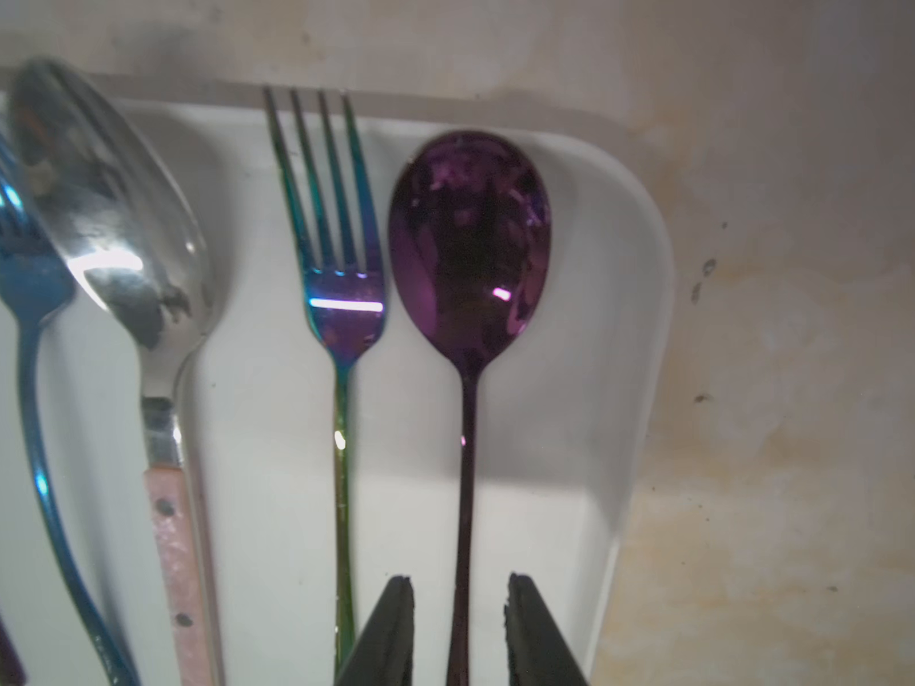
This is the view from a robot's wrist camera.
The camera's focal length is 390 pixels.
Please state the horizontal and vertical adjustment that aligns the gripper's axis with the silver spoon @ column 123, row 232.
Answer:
Left: 78 mm / up: 71 mm.
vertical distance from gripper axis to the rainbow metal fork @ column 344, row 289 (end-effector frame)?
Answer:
Up: 57 mm.
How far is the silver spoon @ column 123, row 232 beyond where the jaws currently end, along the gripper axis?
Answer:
About 25 mm.
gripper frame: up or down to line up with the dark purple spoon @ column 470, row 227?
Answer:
Up.
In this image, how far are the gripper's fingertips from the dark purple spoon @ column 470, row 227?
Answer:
About 78 mm.
